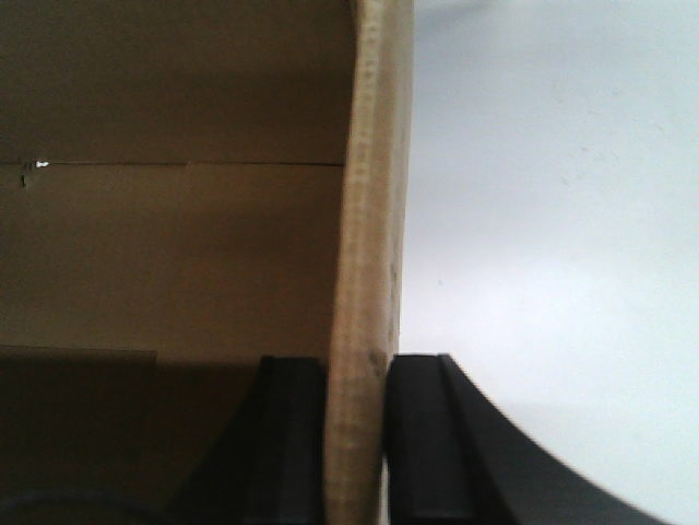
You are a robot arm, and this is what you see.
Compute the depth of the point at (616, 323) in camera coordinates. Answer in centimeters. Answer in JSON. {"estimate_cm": 40.8}
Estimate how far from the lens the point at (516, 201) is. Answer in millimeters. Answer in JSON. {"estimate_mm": 453}
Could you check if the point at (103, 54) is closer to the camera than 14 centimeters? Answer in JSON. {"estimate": false}
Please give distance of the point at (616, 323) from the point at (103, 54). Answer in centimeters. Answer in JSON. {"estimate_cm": 38.0}
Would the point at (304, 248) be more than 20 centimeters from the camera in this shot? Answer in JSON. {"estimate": true}
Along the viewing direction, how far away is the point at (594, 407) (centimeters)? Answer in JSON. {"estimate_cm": 38.6}
